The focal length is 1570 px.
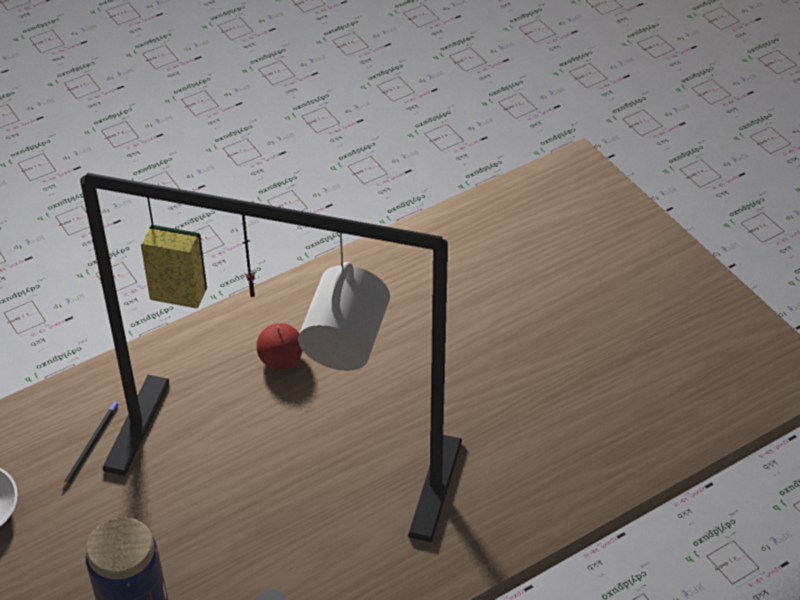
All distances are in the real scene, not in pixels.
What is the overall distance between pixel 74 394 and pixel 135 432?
0.118 metres

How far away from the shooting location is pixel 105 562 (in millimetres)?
1724

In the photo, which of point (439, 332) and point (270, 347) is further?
point (270, 347)

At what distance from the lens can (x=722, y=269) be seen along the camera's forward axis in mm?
2229

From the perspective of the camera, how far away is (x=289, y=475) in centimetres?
198.4

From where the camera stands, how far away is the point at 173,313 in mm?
3142

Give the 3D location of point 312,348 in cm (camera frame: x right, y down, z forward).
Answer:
(-9.9, 5.5, 176.5)

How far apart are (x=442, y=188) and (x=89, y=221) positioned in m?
1.695

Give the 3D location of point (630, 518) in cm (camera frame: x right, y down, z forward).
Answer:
(28.8, 27.3, 195.7)

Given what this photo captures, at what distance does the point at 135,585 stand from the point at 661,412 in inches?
28.71

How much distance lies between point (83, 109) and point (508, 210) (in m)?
1.570

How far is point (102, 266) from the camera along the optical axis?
181.0 centimetres

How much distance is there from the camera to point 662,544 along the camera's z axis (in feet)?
9.047

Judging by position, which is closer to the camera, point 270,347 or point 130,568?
point 130,568

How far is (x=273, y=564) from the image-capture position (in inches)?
74.52

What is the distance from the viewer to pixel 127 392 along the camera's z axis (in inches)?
77.79
